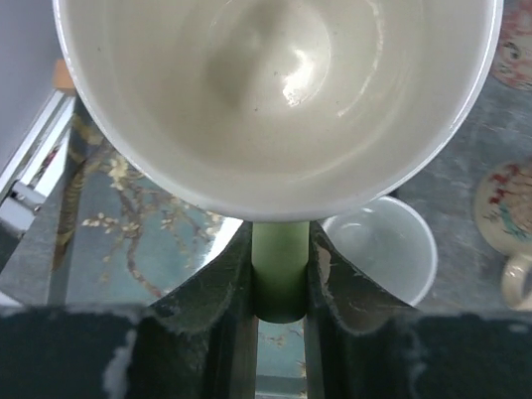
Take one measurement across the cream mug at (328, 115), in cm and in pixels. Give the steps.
Physical span: about 7.6 cm
Opposite edges: (92, 115), (465, 115)
Span in the image = 465 - 92 = 373 px
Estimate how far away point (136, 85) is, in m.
0.102
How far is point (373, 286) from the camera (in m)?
0.086
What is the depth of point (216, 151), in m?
0.113
